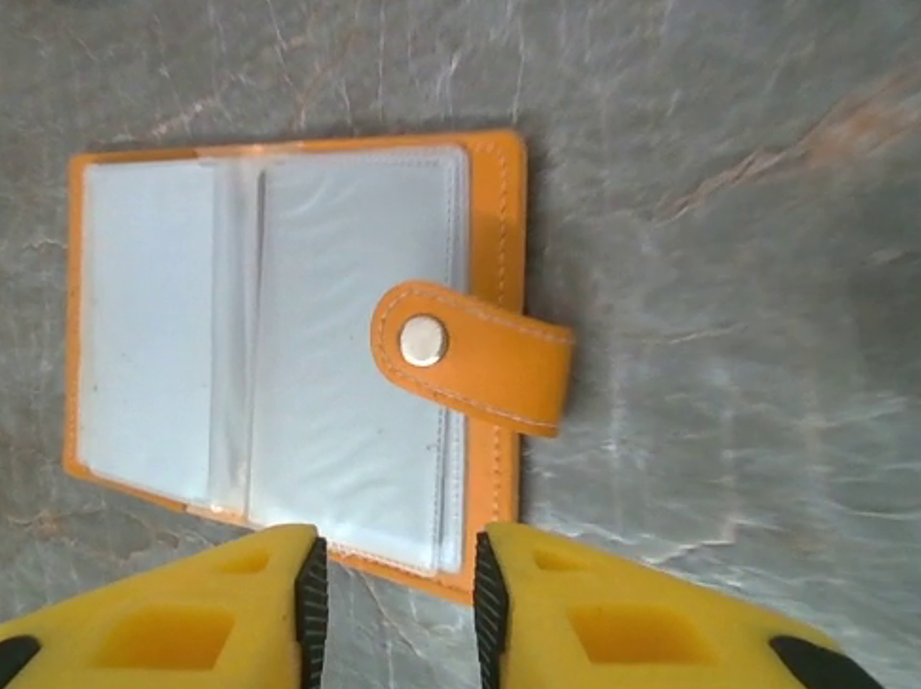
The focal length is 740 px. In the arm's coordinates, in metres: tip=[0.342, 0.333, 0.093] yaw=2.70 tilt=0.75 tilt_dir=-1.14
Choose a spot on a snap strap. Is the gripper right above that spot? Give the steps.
Snap strap: pixel (471, 353)
Spot straight below the gripper: (602, 448)
Gap right in the picture ≈ -0.016 m
Gap up in the picture ≈ 0.020 m
Picture right, in the arm's axes = (cos(yaw), sin(yaw)) = (cos(2.70), sin(2.70)) = (-0.904, 0.427)
Picture up, in the arm's axes = (-sin(yaw), cos(yaw)) = (-0.427, -0.904)
Move = gap right × picture right + gap up × picture up = -0.016 × (-0.904, 0.427) + 0.020 × (-0.427, -0.904) = (0.006, -0.025) m
Target = tip + move = (0.342, 0.333) + (0.006, -0.025) = (0.348, 0.308) m
Distance to move = √(0.006² + (-0.025)²) = 0.026 m
Lined up (within 0.02 m)? 0.026 ≥ 0.02, so no
